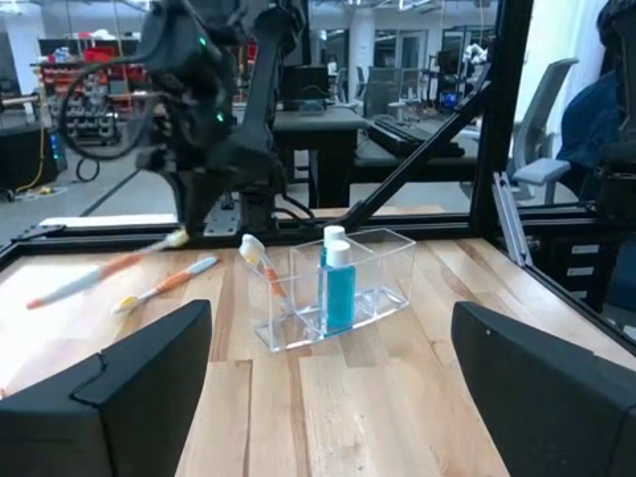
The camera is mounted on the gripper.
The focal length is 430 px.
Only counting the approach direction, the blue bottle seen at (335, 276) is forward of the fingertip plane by 27.9 centimeters.
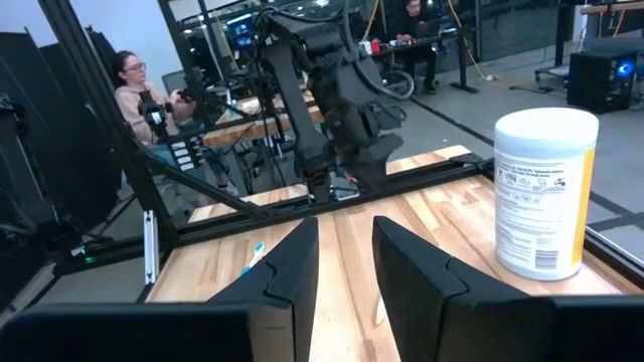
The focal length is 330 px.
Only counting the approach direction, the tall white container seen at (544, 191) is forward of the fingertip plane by 25.9 centimeters.
